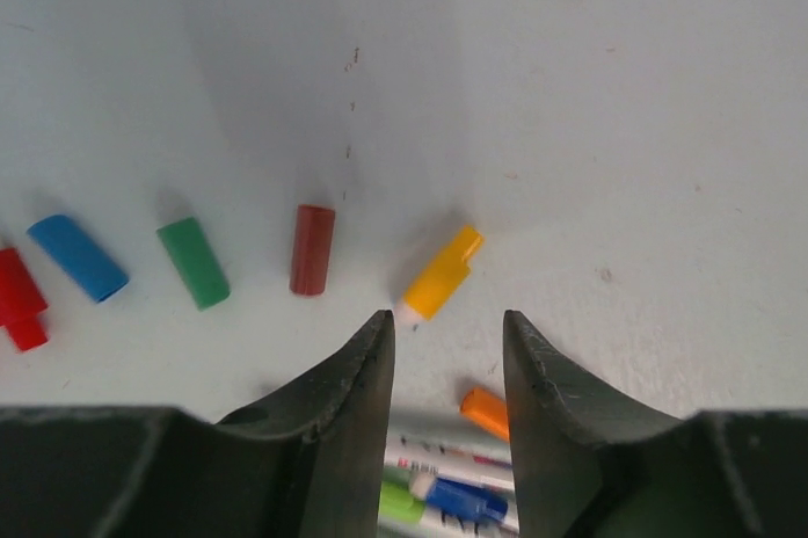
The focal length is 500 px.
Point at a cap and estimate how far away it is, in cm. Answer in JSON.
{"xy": [315, 218], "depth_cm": 16.6}
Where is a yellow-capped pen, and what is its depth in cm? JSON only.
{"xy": [445, 271], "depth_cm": 17.1}
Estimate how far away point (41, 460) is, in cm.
3.2
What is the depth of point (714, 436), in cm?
3.4
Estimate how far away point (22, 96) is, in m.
0.16
